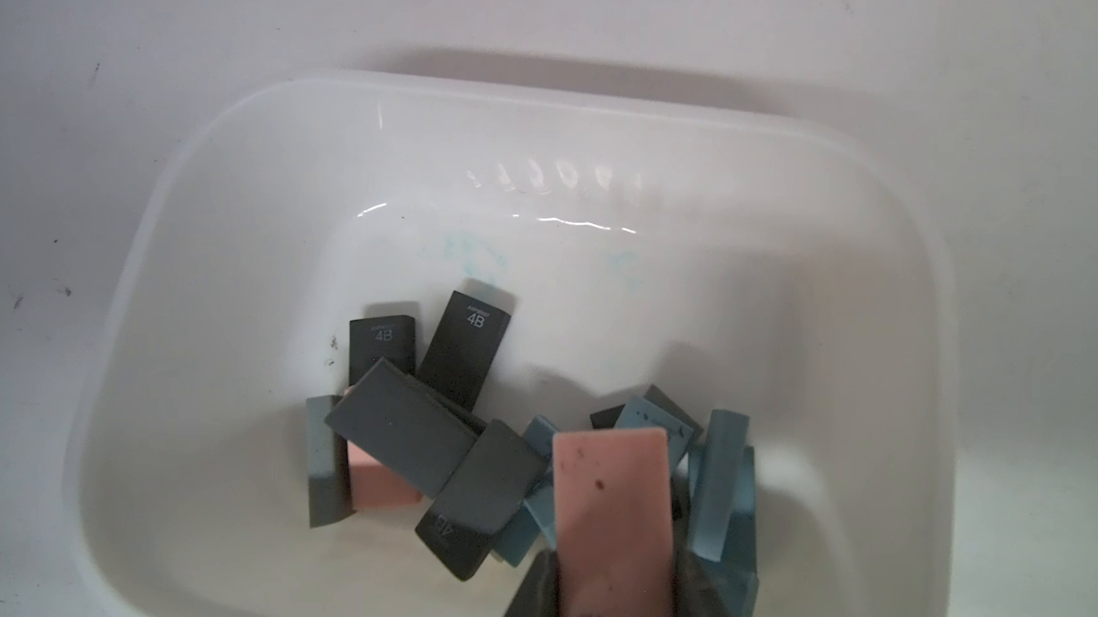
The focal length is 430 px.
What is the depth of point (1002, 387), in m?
0.175
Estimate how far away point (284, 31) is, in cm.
22.7
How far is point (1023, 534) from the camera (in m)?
0.165
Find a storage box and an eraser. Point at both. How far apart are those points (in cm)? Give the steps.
Storage box: pixel (213, 226), depth ≈ 15.1 cm
Eraser: pixel (610, 492), depth ≈ 9.2 cm
Gap across the image ≈ 15.4 cm
Depth gap = 15.1 − 9.2 = 5.9 cm
Distance = √(gap across the image² + depth gap²) = √(15.4² + 5.9²) = 16.5 cm
